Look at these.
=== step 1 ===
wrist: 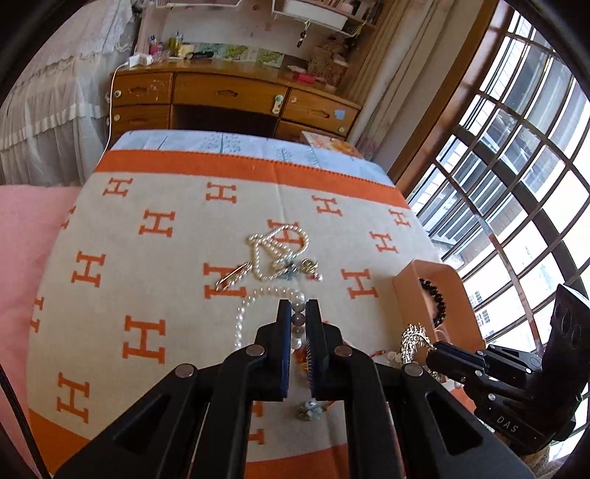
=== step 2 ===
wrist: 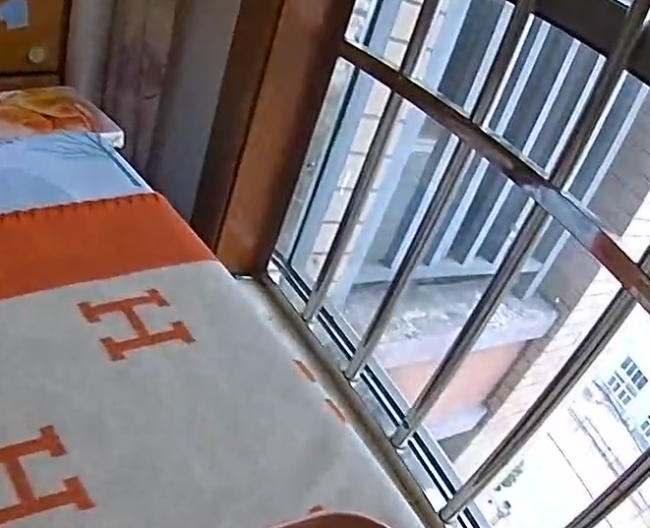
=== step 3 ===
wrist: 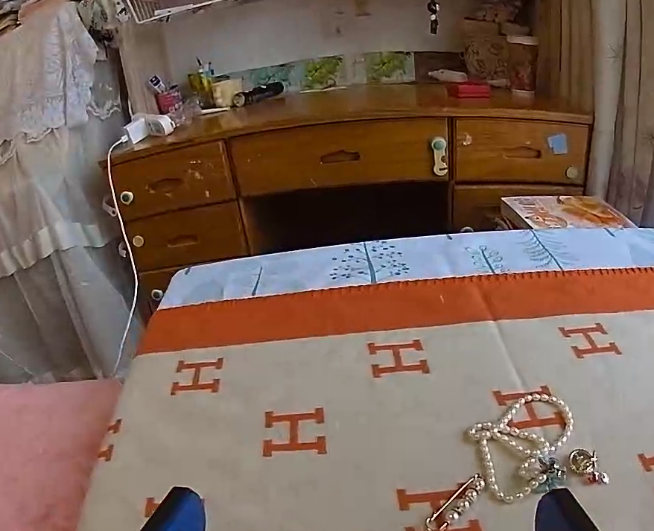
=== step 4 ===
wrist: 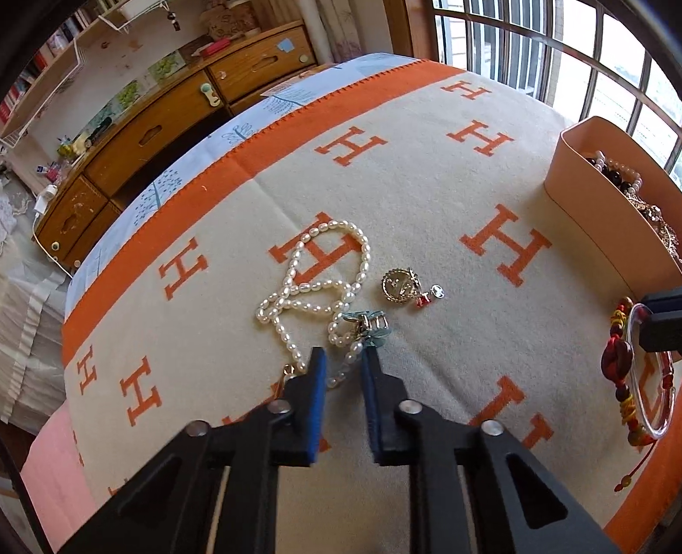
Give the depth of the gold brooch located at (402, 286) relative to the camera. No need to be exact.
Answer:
5 inches.
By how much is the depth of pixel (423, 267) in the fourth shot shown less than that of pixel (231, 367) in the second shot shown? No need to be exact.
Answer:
6 inches.
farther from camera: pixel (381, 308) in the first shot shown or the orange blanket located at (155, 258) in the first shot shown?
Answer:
Pixel (381, 308) in the first shot shown.
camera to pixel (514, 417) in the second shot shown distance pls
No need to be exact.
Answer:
25 inches.
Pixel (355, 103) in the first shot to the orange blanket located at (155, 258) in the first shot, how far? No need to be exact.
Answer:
41 inches.
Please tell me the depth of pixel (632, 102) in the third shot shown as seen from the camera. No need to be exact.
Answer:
33 inches.
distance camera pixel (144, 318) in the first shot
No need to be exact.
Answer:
7 inches.
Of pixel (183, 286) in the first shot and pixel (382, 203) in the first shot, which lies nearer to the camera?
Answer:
Pixel (183, 286) in the first shot.
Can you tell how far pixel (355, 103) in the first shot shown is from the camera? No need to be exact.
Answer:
34 inches.
